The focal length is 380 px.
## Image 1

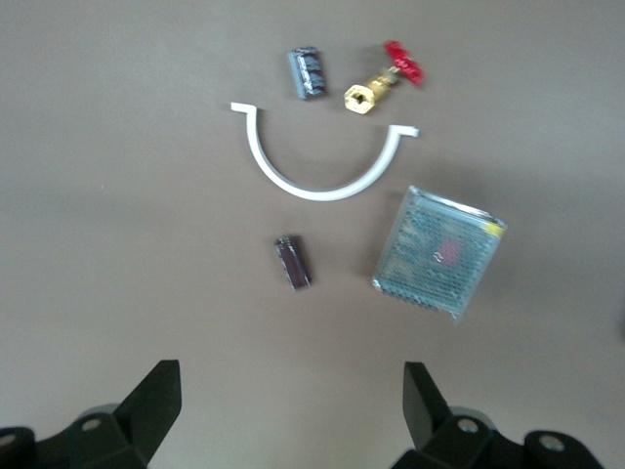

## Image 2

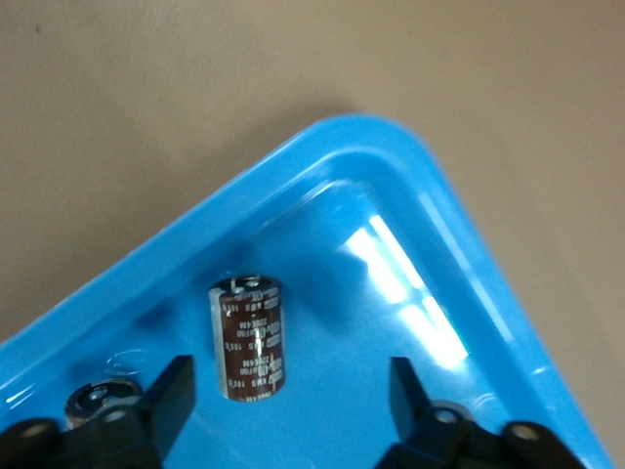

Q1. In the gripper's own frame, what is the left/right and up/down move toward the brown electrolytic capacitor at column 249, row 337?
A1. Left 0.6 in / up 1.0 in.

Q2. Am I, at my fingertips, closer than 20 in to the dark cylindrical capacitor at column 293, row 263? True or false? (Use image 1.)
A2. True.

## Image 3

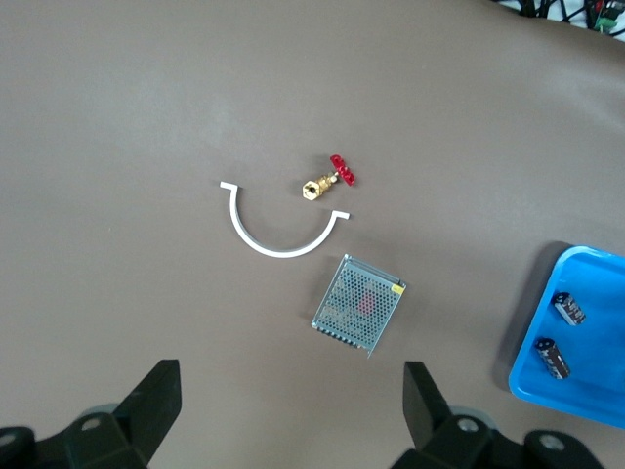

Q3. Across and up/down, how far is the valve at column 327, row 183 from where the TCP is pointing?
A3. Right 1.1 in / up 4.3 in.

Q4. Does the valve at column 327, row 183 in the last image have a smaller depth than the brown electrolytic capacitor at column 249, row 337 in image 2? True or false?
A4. False.

